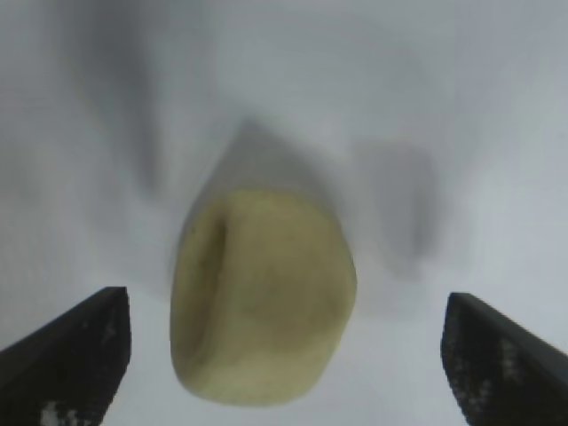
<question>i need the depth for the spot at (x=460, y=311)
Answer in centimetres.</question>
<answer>11 cm</answer>
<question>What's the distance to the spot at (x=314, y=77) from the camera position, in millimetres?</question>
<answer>143 mm</answer>
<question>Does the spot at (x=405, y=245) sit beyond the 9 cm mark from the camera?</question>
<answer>yes</answer>
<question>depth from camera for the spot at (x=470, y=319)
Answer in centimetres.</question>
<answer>11 cm</answer>
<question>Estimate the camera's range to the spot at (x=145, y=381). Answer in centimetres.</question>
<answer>17 cm</answer>
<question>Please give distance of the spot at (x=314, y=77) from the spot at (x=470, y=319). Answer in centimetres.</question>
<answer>8 cm</answer>
